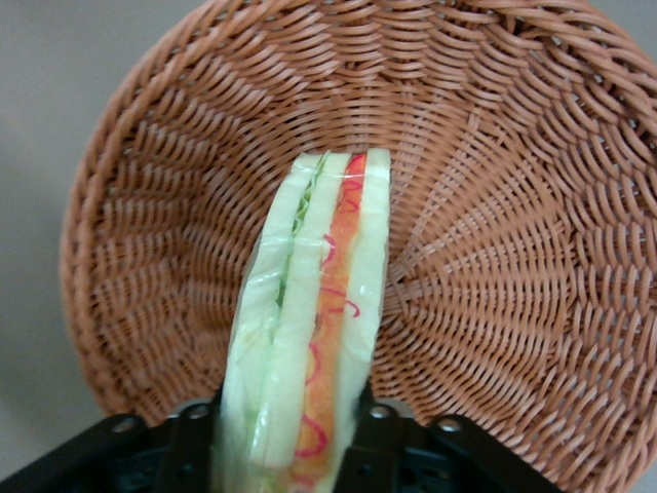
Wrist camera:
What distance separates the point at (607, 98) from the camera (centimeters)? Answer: About 15.9 cm.
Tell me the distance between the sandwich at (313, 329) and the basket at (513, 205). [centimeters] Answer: I get 13.6 cm.
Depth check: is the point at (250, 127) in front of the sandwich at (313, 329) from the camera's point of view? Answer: No.
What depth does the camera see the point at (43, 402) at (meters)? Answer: The depth is 0.272 m.
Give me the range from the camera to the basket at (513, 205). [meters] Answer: Close to 0.206 m.
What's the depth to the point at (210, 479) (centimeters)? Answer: It's 8.4 cm away.
